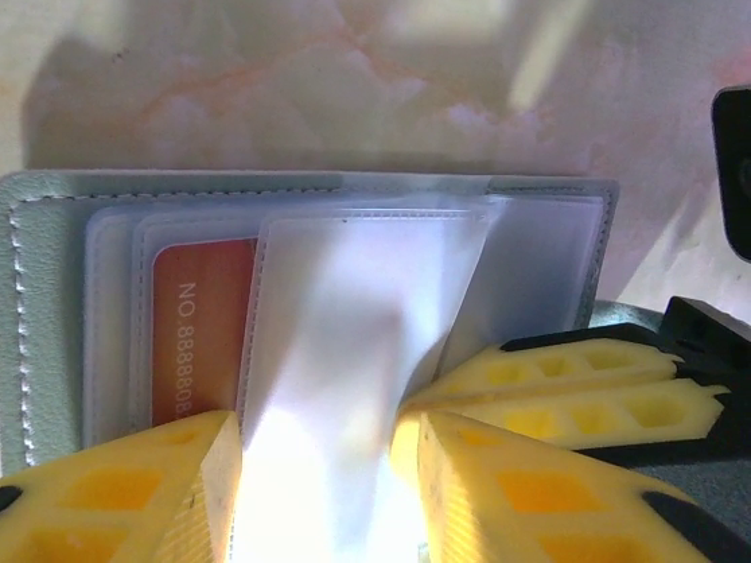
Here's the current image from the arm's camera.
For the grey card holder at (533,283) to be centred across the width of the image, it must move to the left.
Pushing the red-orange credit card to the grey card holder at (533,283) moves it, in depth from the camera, farther
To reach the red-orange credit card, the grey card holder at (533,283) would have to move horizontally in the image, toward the left.
